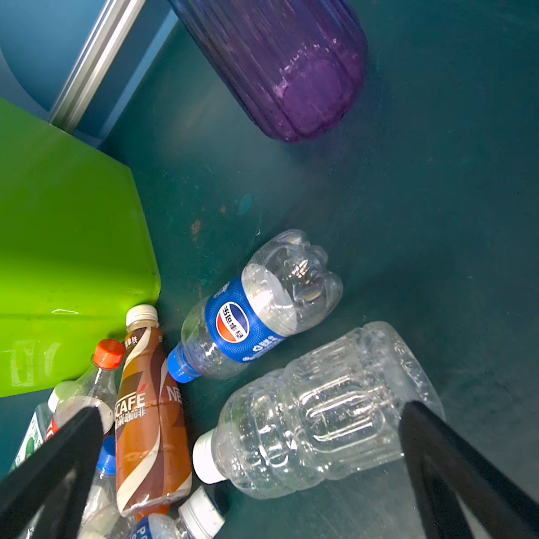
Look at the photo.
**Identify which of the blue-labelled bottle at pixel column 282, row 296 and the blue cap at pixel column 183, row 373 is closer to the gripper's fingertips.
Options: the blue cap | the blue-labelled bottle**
the blue-labelled bottle

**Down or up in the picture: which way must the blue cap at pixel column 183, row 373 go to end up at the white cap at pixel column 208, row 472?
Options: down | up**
down

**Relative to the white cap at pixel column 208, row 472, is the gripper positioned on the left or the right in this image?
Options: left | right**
right

